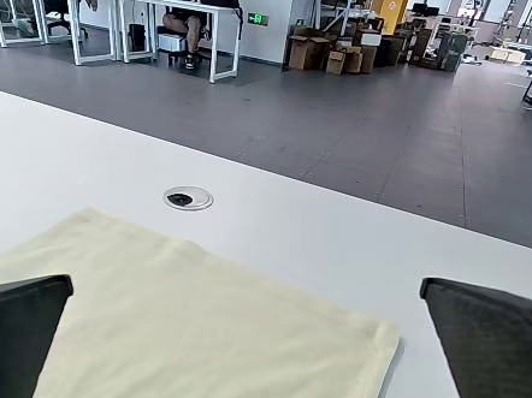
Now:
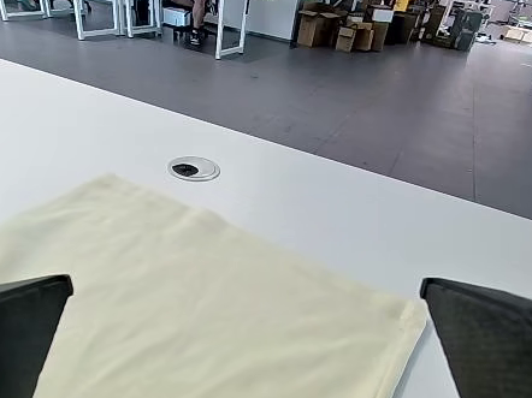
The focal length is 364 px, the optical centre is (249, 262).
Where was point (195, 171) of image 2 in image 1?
[189, 200]
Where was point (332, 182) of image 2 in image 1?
[319, 208]
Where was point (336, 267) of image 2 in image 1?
[321, 293]
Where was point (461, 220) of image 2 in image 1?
[442, 244]
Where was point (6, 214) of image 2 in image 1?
[4, 247]
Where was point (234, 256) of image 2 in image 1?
[223, 284]
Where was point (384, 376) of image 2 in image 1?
out of view
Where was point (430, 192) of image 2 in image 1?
[412, 217]
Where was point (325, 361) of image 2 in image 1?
[309, 386]
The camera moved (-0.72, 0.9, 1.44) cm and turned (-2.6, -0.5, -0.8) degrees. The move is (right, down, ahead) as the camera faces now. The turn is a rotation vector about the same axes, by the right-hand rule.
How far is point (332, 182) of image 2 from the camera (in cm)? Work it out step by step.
In image 1: (319, 208)
Lens distortion: small
Without the rotation = (319, 208) rotated by (2.6, 0.5, 0.8) degrees = (324, 192)
Disparity in y = 192 - 182 = 10 px
Pixels from centre = 192 - 262 = -70 px
Depth = (focal length * move down - pixels from centre * move ahead) / disparity = (364 * 0.9 - (-70) * 1.44) / 10 = (327.6 - (-100.8)) / 10 = 428.4 / 10 = 42.8 cm
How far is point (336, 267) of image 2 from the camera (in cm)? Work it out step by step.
In image 1: (321, 293)
Lens distortion: small
Without the rotation = (321, 293) rotated by (2.6, 0.5, 0.8) degrees = (324, 277)
Disparity in x = 324 - 336 = -12 px
Pixels from centre = 324 - 249 = 75 px
Depth = (focal length * move right - pixels from centre * move ahead) / disparity = (364 * (-0.72) - 75 * 1.44) / (-12) = (-262.08 - 108) / (-12) = -370.08 / (-12) = 30.8 cm
